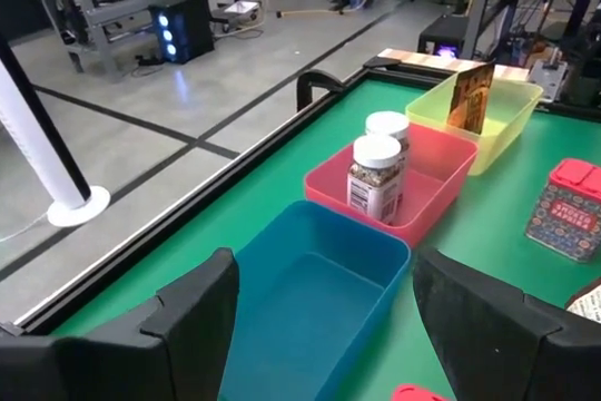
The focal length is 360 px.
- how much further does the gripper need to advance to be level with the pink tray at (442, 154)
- 39.3 cm
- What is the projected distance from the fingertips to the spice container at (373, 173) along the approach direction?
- 26.2 cm
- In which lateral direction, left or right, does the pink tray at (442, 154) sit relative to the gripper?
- right
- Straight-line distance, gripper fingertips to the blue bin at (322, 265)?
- 30.5 cm
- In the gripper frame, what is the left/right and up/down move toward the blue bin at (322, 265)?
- right 2.3 cm / down 14.9 cm
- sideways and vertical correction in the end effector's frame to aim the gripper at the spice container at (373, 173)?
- right 7.2 cm / down 4.0 cm
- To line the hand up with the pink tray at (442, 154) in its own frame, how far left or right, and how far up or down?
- right 19.5 cm / down 4.8 cm
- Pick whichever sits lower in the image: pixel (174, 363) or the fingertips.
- pixel (174, 363)
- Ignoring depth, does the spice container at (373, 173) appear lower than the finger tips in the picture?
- no
